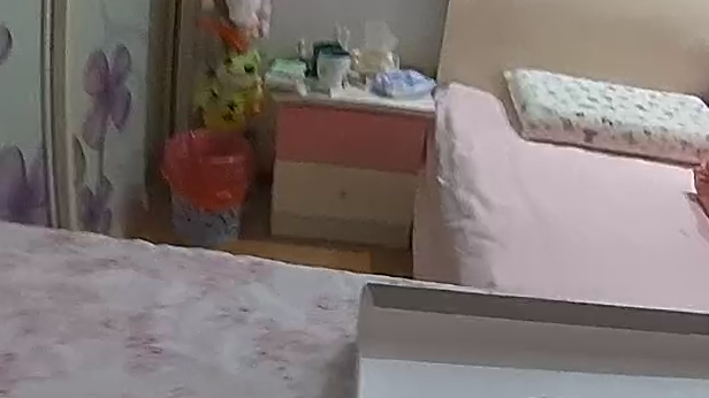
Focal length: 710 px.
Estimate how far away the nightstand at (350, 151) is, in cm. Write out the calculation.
Actual size ≈ 46.1 cm
Edges: (343, 241), (356, 88)
Size in the image = √((356 - 343)² + (241 - 88)²) = 154 px
Distance from the camera = focal length × actual size / size in the image = 710 × 46.1 / 154 = 212.5 cm
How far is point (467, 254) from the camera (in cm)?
130.1
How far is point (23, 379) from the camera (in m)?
0.314
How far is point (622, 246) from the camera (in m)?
1.375
